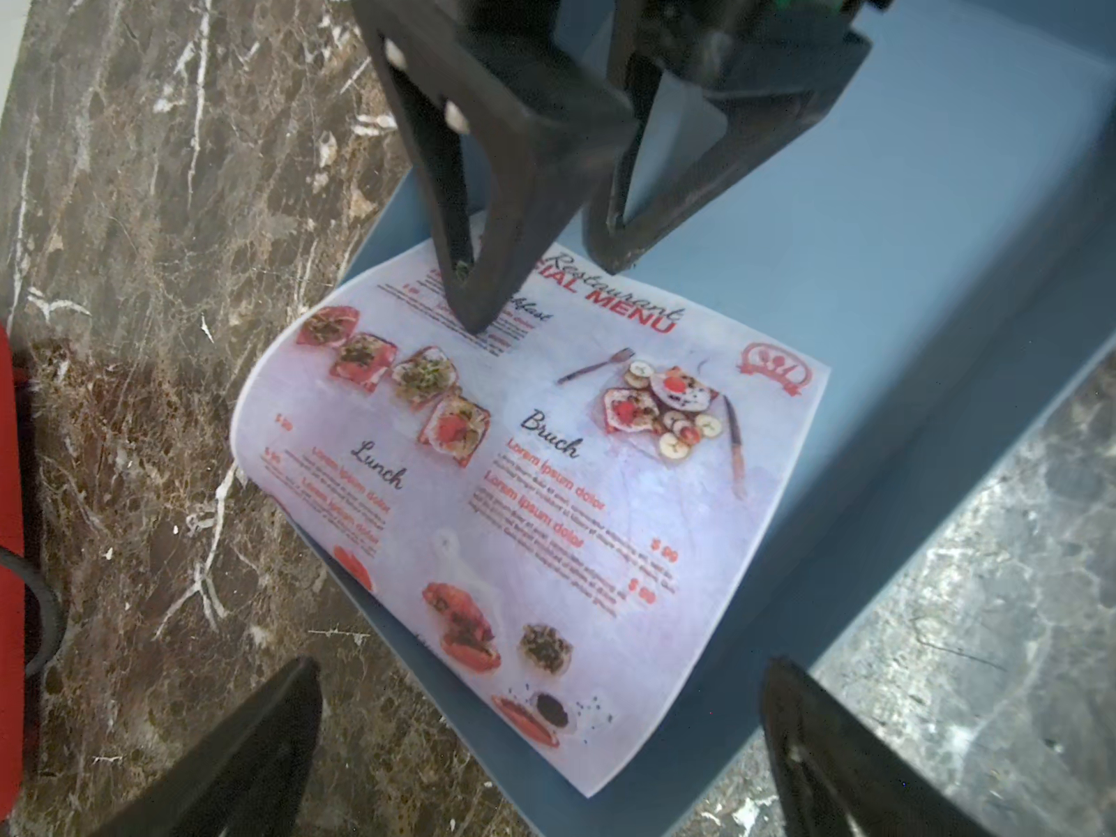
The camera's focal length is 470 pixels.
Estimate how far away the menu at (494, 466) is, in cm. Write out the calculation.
Real size: about 13.7 cm
Edges: (271, 346), (731, 594)
Size in the image = sqrt((731 - 271)^2 + (594 - 346)^2) = 523 px
Distance from the camera = focal length * real size / size in the image = 470 * 13.7 / 523 = 12.3 cm
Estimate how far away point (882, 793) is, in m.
0.063
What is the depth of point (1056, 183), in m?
0.132
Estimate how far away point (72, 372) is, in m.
0.290
